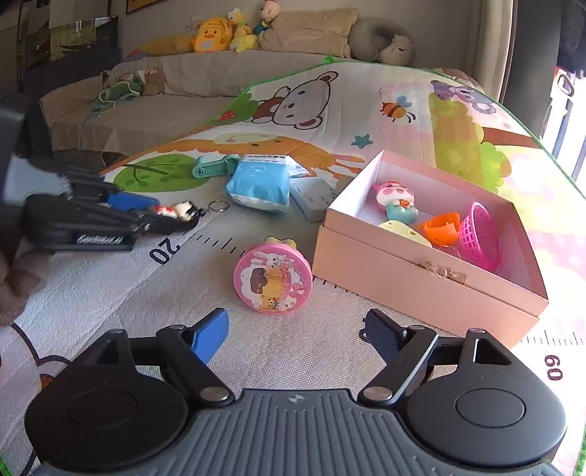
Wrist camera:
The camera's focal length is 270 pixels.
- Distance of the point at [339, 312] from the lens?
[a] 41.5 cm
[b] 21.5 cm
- [b]
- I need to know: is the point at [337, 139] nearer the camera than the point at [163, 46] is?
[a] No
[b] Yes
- [b]
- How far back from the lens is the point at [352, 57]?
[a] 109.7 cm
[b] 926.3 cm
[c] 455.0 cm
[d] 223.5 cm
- [a]
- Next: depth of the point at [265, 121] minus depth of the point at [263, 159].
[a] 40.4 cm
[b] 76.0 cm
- [a]
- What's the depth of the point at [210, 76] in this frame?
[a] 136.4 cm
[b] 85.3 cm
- [a]
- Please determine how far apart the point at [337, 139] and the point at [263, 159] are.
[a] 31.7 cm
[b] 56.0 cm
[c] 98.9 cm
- [a]
